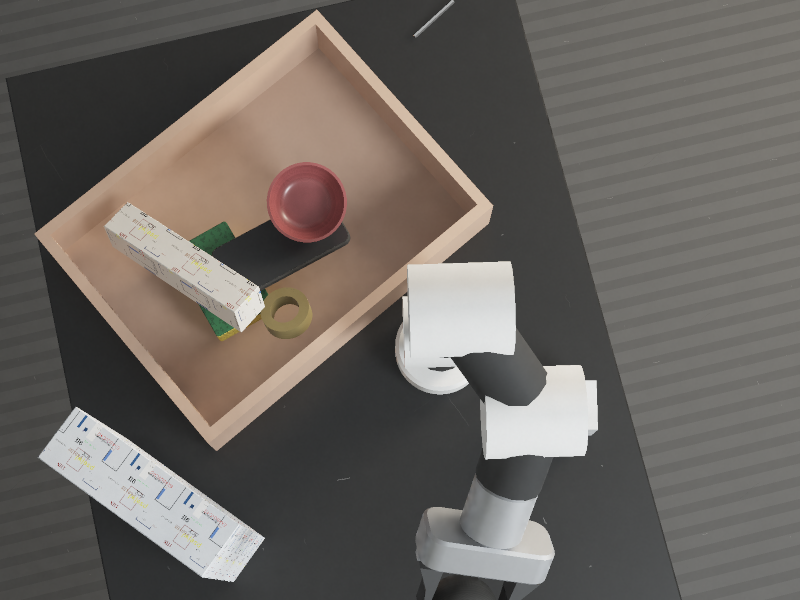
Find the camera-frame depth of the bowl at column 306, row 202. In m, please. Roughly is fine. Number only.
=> 1.6
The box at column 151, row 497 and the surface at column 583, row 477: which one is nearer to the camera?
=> box at column 151, row 497
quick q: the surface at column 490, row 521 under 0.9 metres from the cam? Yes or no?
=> no
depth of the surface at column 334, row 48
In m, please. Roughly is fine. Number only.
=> 1.6
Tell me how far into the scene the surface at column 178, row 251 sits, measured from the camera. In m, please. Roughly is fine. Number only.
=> 1.6
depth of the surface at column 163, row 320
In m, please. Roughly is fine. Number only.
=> 1.6
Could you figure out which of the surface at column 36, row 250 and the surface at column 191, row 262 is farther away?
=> surface at column 36, row 250
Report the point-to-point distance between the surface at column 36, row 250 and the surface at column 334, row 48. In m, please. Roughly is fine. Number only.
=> 1.2
